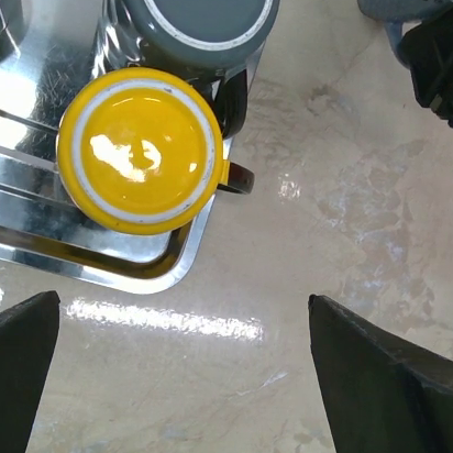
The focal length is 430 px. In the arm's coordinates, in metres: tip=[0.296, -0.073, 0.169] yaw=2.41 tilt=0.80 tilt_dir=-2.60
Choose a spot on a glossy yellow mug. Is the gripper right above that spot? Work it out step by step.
Glossy yellow mug: at (141, 163)
Where the gripper would land: (126, 249)
Gap right in the picture ≈ -0.004 m
Gap up in the picture ≈ 0.053 m
Picture right, in the arm's axes = (cos(yaw), sin(yaw)) = (cos(2.41), sin(2.41)) = (-0.744, 0.668)
Picture up, in the arm's axes = (-sin(yaw), cos(yaw)) = (-0.668, -0.744)
Move = gap right × picture right + gap up × picture up = -0.004 × (-0.744, 0.668) + 0.053 × (-0.668, -0.744) = (-0.032, -0.042) m
Goal = tip + move = (0.296, -0.073) + (-0.032, -0.042) = (0.264, -0.115) m
Length of the move = √((-0.032)² + (-0.042)²) = 0.053 m
Lined up (within 0.02 m)? 0.053 ≥ 0.02, so no
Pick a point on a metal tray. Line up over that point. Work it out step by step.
Metal tray: at (2, 207)
Where the gripper would land: (126, 249)
Gap right in the picture ≈ -0.078 m
Gap up in the picture ≈ 0.030 m
Picture right, in the arm's axes = (cos(yaw), sin(yaw)) = (cos(2.41), sin(2.41)) = (-0.744, 0.668)
Picture up, in the arm's axes = (-sin(yaw), cos(yaw)) = (-0.668, -0.744)
Move = gap right × picture right + gap up × picture up = -0.078 × (-0.744, 0.668) + 0.030 × (-0.668, -0.744) = (0.038, -0.074) m
Goal = tip + move = (0.296, -0.073) + (0.038, -0.074) = (0.334, -0.147) m
Length of the move = √(0.038² + (-0.074)²) = 0.083 m
Lined up before the move (within 0.02 m)? 0.083 ≥ 0.02, so no
